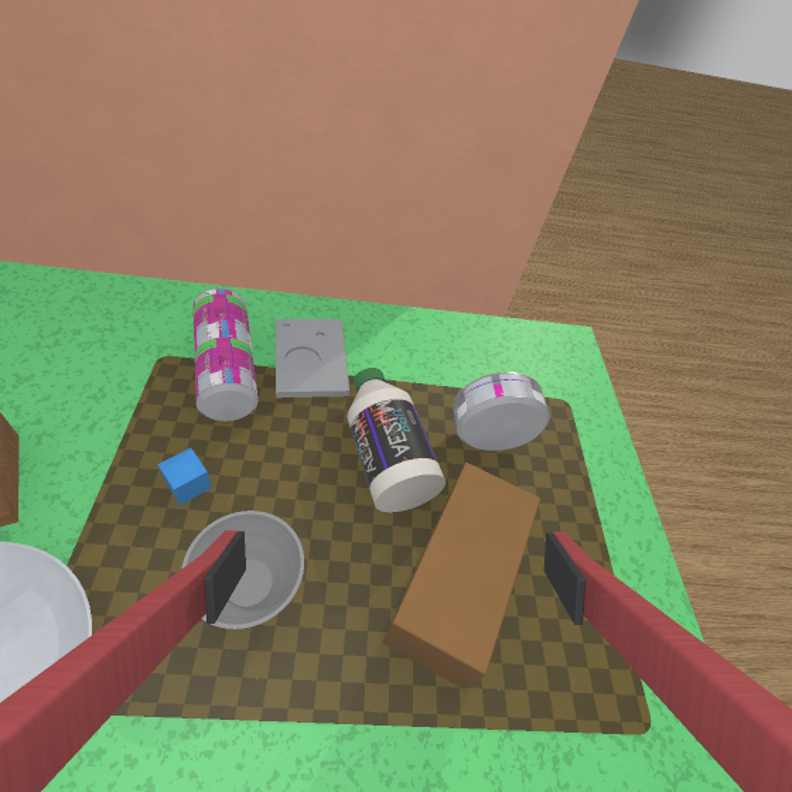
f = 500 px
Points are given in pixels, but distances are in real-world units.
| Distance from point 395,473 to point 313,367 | 17.6 cm |
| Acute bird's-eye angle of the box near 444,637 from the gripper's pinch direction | 65 deg |
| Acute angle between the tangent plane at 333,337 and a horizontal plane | 0 deg |
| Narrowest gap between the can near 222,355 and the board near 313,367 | 2.1 cm |
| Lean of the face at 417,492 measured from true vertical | 0 deg |
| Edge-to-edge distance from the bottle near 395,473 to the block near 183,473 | 12.4 cm |
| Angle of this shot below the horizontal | 51 deg |
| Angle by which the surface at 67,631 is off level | 23 deg |
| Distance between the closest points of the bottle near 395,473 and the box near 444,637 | 0.7 cm |
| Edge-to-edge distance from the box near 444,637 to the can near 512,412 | 4.6 cm |
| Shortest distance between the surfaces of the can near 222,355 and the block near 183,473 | 4.1 cm |
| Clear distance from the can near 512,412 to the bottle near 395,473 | 3.2 cm |
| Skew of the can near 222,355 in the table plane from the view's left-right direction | 75 deg |
